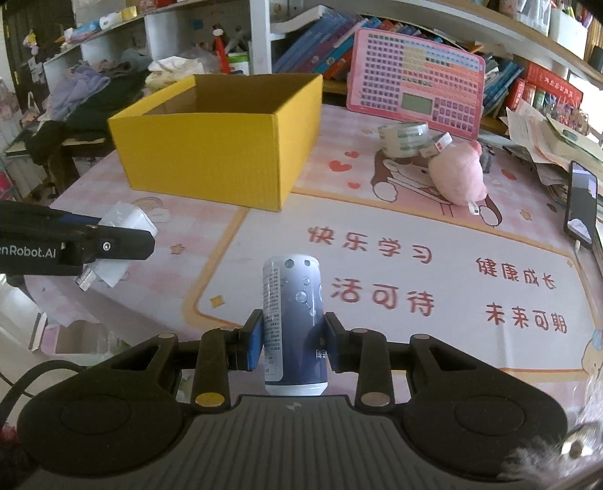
> Please report the distance between the lens and the spot at (x=432, y=281). Round it. Write numbers in words.
Twenty-six centimetres.
> distance camera the spot at (x=245, y=201)
Round it. Write numbers in words.
Thirty-three centimetres.
> From where the camera stands, is the spot at (x=194, y=18) or the spot at (x=156, y=83) closer?
The spot at (x=156, y=83).
> Which of these is closer to the viewer: the spot at (x=490, y=259) or the spot at (x=280, y=84)?
The spot at (x=490, y=259).
> depth from camera for the spot at (x=308, y=201)
Round it. Write numbers in words.
Thirty-four centimetres.
